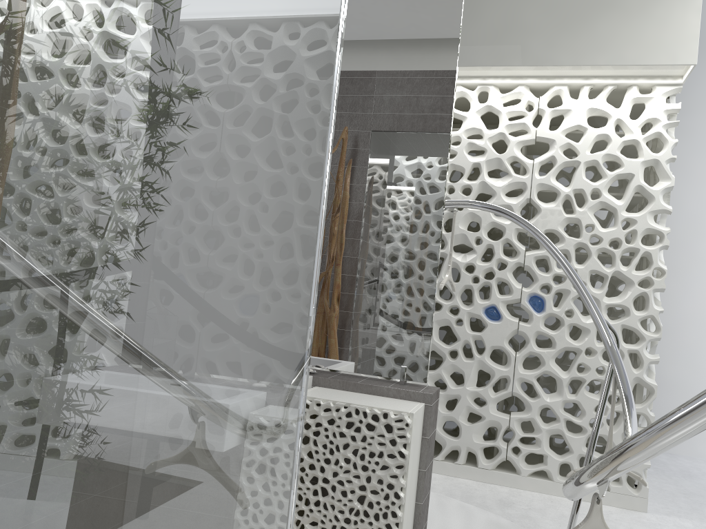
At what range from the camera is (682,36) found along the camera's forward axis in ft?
13.6

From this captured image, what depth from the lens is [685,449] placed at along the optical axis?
633cm

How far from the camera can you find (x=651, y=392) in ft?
14.6

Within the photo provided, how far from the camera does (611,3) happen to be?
4273mm

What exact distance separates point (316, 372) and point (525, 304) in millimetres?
2460

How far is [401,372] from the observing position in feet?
8.71

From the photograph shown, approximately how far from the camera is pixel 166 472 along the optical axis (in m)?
0.67

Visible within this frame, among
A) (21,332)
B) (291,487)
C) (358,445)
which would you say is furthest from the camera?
(358,445)

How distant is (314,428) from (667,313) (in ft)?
17.6

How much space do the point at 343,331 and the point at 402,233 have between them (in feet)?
1.68

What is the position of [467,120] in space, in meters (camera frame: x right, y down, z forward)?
(0.92, -1.16, 4.92)

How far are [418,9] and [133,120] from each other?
2.46m

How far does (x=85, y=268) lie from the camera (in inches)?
20.6

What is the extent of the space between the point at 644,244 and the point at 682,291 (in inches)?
77.5

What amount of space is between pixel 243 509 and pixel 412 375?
184 centimetres

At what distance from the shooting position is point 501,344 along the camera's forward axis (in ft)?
15.5

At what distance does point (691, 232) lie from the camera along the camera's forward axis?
6440 mm

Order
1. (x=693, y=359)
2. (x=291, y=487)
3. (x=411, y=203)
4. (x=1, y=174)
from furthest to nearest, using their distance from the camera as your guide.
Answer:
(x=693, y=359), (x=411, y=203), (x=291, y=487), (x=1, y=174)

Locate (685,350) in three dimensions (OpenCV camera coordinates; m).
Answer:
(3.48, 0.90, 6.39)

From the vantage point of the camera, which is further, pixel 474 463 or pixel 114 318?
pixel 474 463

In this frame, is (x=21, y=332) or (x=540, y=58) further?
(x=540, y=58)

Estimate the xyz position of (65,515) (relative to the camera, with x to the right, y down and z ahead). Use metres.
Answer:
(-0.25, 0.22, 0.52)

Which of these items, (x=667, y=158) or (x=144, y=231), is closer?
(x=144, y=231)
